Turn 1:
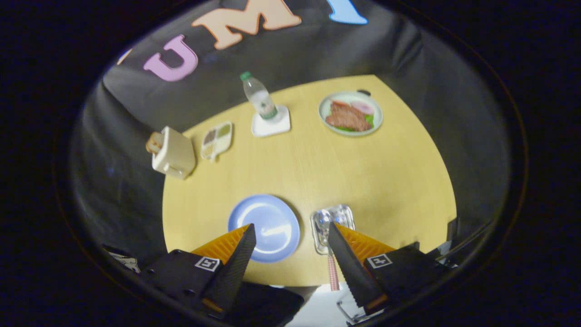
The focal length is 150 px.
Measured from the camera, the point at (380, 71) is 19.2 inches away.
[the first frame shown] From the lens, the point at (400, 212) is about 10.8 inches away.
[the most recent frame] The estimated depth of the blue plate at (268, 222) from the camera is 13.9 inches.
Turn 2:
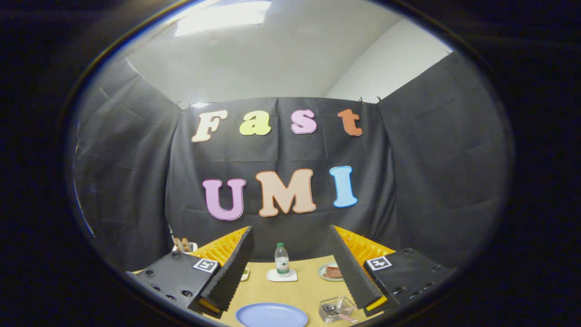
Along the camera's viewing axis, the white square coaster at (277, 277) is 21.7 inches out.
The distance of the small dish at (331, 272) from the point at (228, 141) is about 48.7 inches.
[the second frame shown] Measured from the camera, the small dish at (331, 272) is 21.8 inches away.
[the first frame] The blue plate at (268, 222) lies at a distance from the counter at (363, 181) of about 10.5 inches.
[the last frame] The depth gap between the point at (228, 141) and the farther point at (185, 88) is 22.2 inches.
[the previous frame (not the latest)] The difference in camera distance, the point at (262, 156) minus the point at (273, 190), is 2.6 inches.
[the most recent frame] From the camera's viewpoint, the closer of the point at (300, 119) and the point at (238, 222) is the point at (238, 222).
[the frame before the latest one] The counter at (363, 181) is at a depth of 13.3 inches.
